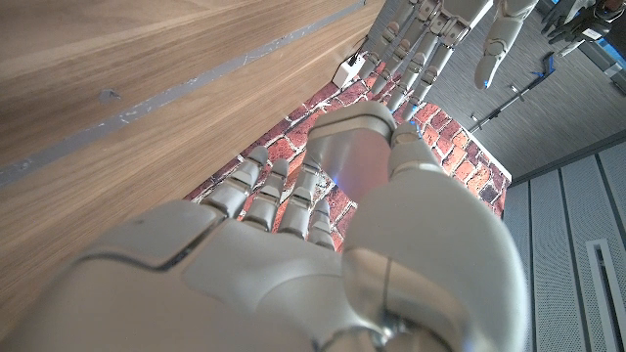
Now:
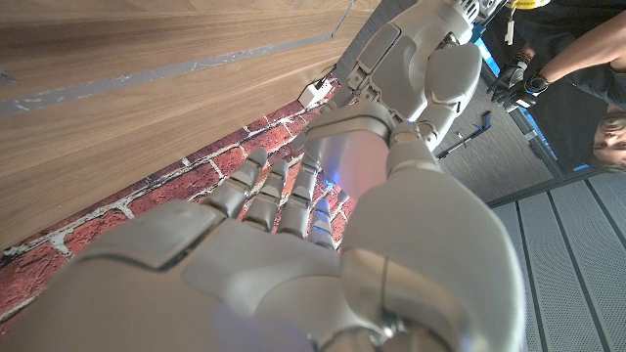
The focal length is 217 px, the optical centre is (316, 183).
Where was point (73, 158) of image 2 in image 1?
[160, 164]
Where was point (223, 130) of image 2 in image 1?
[268, 123]
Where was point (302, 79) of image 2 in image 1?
[335, 58]
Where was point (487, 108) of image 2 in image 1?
[548, 48]
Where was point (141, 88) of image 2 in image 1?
[205, 89]
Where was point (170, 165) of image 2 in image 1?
[229, 163]
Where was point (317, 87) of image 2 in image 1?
[350, 64]
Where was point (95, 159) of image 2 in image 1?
[174, 163]
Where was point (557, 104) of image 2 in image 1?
out of view
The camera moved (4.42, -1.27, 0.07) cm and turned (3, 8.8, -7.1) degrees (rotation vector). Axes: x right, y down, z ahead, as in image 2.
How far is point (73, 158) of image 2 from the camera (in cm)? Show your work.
Match in image 1: (160, 164)
Lens distortion: small
Without the rotation = (160, 164) rotated by (-3, -8.8, 7.1) degrees = (107, 150)
Shift in x = 107 - 73 = 34 px
Pixels from centre = 107 - 316 = -209 px
Depth = (focal length · move right - pixels from centre · move ahead) / shift = (217 · 4.42 - (-209) · 0.07) / 34 = (959.14 - (-14.63)) / 34 = 973.77 / 34 = 28.6 cm
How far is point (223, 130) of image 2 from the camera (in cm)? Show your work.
Match in image 1: (268, 123)
Lens distortion: small
Without the rotation = (268, 123) rotated by (-3, -8.8, 7.1) degrees = (240, 125)
Shift in x = 240 - 223 = 17 px
Pixels from centre = 240 - 316 = -76 px
Depth = (focal length · move right - pixels from centre · move ahead) / shift = (217 · 4.42 - (-76) · 0.07) / 17 = (959.14 - (-5.32)) / 17 = 964.46 / 17 = 56.7 cm
